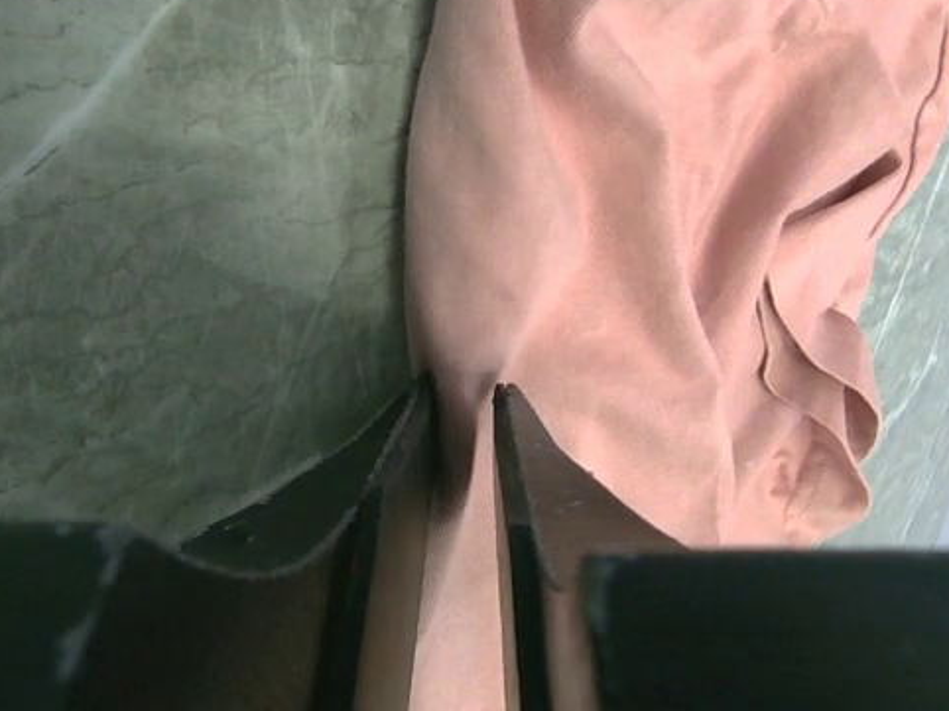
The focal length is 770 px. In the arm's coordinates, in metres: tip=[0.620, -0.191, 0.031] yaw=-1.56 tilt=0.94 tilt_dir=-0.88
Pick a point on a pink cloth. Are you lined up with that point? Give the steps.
Pink cloth: pixel (703, 36)
Going straight down, the gripper lands at: (462, 397)
Error right in the image ≈ 0.057 m
Error up in the image ≈ 0.065 m
Image right, in the arm's axes = (cos(yaw), sin(yaw)) = (cos(-1.56), sin(-1.56)) = (0.011, -1.000)
Image up, in the arm's axes = (-sin(yaw), cos(yaw)) = (1.000, 0.011)
Move = error right * image right + error up * image up = 0.057 * (0.011, -1.000) + 0.065 * (1.000, 0.011) = (0.066, -0.056) m
Target = tip + move = (0.620, -0.191) + (0.066, -0.056) = (0.686, -0.247) m
Length of the move = sqrt(0.066^2 + (-0.056)^2) = 0.087 m
Lined up (within 0.02 m)? 0.087 >= 0.02, so no
